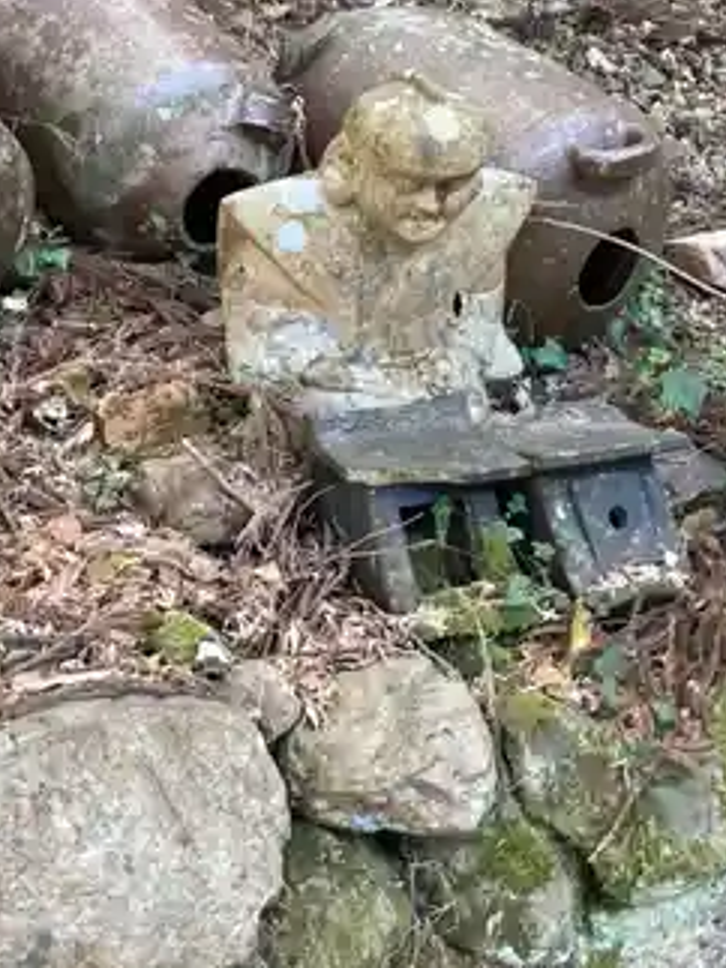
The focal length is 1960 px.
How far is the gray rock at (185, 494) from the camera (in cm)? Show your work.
Edges: (137, 469), (245, 526)
Physical size ≈ 21.6 cm
Apparent size = sqrt((245 - 137)^2 + (526 - 469)^2) = 122 px
Depth = focal length * physical size / apparent size = 1960 * 21.6 / 122 = 347.0 cm
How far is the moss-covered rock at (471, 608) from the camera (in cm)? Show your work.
Edges: (406, 622), (549, 598)
Physical size ≈ 24.6 cm
Apparent size = sqrt((549 - 406)^2 + (622 - 598)^2) = 145 px
Depth = focal length * physical size / apparent size = 1960 * 24.6 / 145 = 332.5 cm
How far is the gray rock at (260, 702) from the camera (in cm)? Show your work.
Edges: (233, 665), (294, 726)
Physical size ≈ 14.0 cm
Apparent size = sqrt((294 - 233)^2 + (726 - 665)^2) = 86 px
Depth = focal length * physical size / apparent size = 1960 * 14.0 / 86 = 319.1 cm
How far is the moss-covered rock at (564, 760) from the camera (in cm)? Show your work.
Edges: (506, 689), (594, 853)
Physical size ≈ 31.3 cm
Apparent size = sqrt((594 - 506)^2 + (853 - 689)^2) = 186 px
Depth = focal length * physical size / apparent size = 1960 * 31.3 / 186 = 329.8 cm
